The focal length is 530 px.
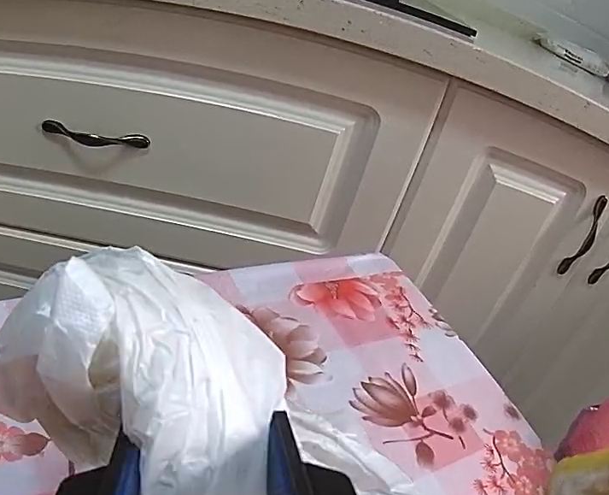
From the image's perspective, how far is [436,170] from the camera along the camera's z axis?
61.0cm

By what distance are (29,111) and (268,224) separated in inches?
12.71

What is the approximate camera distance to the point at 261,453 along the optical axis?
11.6cm

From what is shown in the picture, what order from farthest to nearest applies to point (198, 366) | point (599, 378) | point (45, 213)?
1. point (599, 378)
2. point (45, 213)
3. point (198, 366)

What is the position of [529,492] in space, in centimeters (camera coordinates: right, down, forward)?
(16.6, 16.4, 31.9)

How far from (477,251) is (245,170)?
1.051 feet

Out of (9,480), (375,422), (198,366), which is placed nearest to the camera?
(198,366)

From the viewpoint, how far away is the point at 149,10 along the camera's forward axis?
483 mm

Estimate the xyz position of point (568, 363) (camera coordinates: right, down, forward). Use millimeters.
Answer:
(463, 183, 814)

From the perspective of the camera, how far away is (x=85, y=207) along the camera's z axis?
24.43 inches

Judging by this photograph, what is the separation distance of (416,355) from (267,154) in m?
0.299

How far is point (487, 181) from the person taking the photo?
62.0 cm

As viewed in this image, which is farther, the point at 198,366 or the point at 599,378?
the point at 599,378

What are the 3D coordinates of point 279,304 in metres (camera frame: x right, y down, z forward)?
(-0.019, 0.043, 0.400)

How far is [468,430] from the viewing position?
35.1 cm

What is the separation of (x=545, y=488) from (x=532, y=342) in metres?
0.491

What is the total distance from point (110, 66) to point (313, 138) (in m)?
0.237

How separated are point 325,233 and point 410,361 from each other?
29.1 centimetres

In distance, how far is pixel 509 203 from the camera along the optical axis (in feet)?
2.086

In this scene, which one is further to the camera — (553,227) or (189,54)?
(553,227)

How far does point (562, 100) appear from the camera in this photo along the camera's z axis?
52.3 centimetres

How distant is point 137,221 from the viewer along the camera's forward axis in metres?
0.635

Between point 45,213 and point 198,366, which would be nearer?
point 198,366
